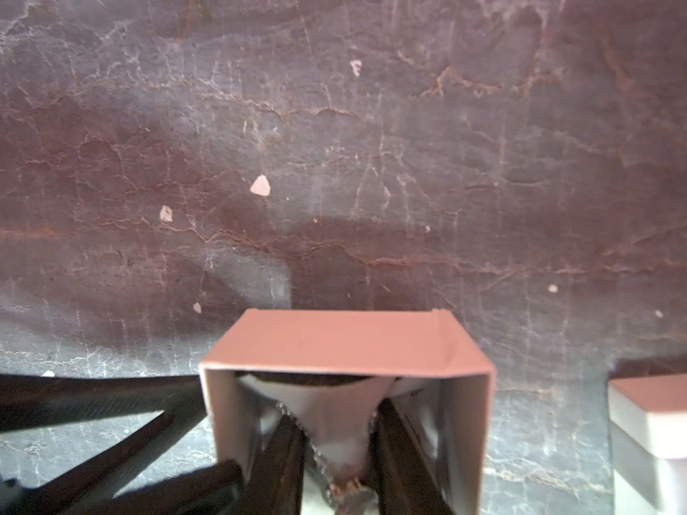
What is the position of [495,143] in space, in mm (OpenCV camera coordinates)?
(58, -41, 112)

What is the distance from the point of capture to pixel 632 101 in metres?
0.105

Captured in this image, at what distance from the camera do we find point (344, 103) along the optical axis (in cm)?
11.6

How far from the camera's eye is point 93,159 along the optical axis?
0.133m

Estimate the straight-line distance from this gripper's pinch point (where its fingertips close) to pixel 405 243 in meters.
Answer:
0.066

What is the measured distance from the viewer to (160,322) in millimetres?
142

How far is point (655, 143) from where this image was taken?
0.106 meters

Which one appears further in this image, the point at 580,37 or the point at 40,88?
the point at 40,88

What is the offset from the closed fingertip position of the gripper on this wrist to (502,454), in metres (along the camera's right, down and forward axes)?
(0.072, 0.032, 0.035)

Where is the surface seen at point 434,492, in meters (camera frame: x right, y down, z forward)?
(0.019, 0.046, 0.062)

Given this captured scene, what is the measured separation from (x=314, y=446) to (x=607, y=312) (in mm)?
121

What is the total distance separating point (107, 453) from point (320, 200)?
4.51 inches

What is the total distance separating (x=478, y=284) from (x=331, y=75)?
0.326ft

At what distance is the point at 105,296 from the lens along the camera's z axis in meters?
0.144

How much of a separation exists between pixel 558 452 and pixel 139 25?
249mm

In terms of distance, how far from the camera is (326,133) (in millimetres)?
119

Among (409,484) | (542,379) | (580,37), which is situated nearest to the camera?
(409,484)

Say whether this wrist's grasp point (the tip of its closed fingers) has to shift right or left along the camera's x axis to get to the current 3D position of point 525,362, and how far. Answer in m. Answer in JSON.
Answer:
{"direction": "right", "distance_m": 0.078}

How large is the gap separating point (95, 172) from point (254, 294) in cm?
9.4

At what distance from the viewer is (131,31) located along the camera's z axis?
12.2 centimetres

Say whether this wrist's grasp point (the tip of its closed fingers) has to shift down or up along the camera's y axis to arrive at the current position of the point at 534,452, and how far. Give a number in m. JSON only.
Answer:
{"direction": "down", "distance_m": 0.030}

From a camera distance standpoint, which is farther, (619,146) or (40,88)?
(40,88)

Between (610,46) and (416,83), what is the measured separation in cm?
6.7

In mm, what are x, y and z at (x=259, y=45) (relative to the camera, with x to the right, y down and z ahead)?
(-35, -82, 116)

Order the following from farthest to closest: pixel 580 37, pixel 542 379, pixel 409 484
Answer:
pixel 542 379
pixel 580 37
pixel 409 484

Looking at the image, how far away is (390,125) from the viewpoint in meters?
0.115

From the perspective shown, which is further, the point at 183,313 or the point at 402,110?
the point at 183,313
